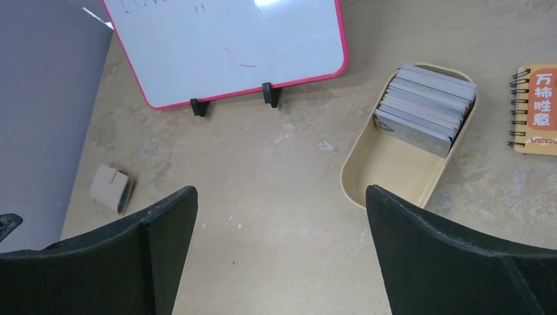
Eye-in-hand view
**So how far is the dish near [394, 167] from the orange spiral notebook near [534, 108]? Measure in cm.**
approximately 15.8 cm

**So how far is point [540, 199] from point [161, 264]? Measure in cm.**
approximately 36.7 cm

**So how far is point [544, 30] from point [420, 96]? Measure in cm.**
approximately 17.4 cm

**So how far is point [62, 88] from point [520, 247]? Measure in cm.**
approximately 88.1 cm

**which of the orange spiral notebook near [534, 108] and point [62, 88] does the camera see from farther away**
point [62, 88]

**Please report the distance between the lens and the dish near [394, 167]. Measure in cm.**
approximately 36.5 cm

